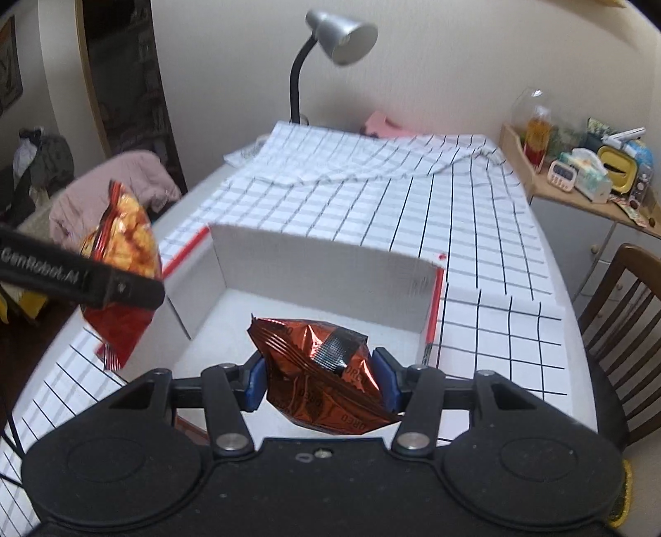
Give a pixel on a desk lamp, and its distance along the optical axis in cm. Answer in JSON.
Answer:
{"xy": [326, 50], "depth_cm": 55.5}

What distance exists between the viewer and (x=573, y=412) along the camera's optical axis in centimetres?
24.9

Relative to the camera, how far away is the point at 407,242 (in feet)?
1.60

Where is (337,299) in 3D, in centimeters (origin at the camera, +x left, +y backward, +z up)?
(-1.5, -36.6, -2.2)

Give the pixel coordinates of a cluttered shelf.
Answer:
[587,169]

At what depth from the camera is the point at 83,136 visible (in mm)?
1384

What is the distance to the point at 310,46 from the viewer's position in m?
0.62

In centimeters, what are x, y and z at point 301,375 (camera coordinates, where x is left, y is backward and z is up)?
(0.9, -12.0, -3.8)

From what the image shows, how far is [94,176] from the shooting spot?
2.744 ft

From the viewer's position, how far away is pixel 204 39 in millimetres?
781

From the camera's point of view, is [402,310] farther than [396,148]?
No

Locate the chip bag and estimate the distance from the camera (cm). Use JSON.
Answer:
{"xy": [124, 240], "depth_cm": 15.9}

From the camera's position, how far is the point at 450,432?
0.27m

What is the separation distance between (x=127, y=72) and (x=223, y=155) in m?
2.74

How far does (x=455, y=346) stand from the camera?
0.34 meters

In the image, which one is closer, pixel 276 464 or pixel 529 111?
pixel 276 464

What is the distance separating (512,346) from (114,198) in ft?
1.42

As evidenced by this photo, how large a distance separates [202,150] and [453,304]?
115.5 cm

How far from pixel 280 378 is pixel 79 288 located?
0.09 meters

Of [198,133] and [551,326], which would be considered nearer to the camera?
[551,326]
